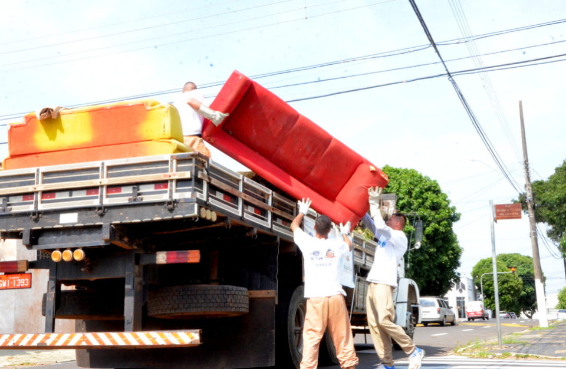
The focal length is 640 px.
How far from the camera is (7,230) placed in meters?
6.44

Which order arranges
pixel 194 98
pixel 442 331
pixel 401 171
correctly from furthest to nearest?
pixel 401 171 > pixel 442 331 > pixel 194 98

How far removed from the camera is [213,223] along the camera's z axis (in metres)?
6.38

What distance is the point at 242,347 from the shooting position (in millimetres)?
7070

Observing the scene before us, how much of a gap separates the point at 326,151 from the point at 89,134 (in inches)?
108

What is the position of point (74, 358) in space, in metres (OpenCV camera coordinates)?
(-4.93, 4.12, 15.23)

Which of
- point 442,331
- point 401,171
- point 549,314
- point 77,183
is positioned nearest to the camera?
point 77,183

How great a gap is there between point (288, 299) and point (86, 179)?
2878 mm

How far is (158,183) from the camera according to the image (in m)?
5.96

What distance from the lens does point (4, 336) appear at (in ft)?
21.2

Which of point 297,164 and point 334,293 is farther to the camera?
point 297,164

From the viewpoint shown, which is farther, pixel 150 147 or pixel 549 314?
pixel 549 314

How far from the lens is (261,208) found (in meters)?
7.11

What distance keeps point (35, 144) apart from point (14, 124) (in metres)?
0.36

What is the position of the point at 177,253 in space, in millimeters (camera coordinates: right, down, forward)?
(-1013, 661, 6195)

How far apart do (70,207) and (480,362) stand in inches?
243

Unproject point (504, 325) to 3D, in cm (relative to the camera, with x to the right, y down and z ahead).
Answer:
(1128, 717, 3281)

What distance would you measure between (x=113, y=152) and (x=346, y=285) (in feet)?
12.7

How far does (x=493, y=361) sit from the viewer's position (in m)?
9.49

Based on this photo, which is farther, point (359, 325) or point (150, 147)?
point (359, 325)

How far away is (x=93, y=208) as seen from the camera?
614 cm

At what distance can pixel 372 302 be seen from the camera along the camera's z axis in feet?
24.0

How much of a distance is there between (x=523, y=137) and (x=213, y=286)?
27886 millimetres
